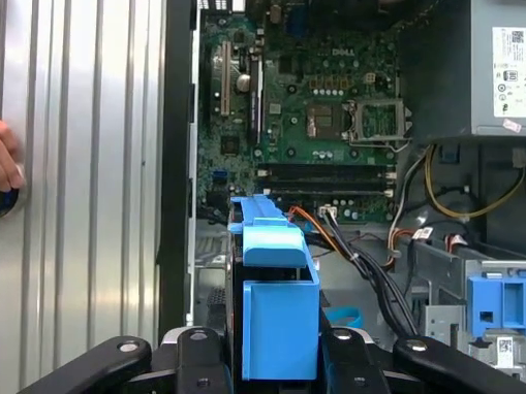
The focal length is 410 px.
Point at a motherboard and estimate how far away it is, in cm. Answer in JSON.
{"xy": [304, 118], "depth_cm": 48.5}
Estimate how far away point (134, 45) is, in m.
0.505
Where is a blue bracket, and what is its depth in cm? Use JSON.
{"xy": [281, 308], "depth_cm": 10.9}
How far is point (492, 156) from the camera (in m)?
0.475
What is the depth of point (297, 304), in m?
0.110
